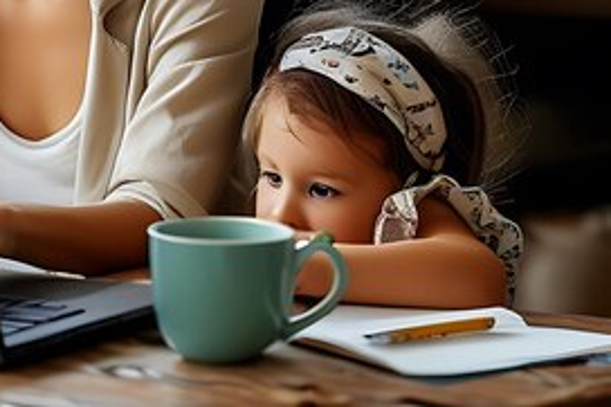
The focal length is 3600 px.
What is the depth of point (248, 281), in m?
2.33
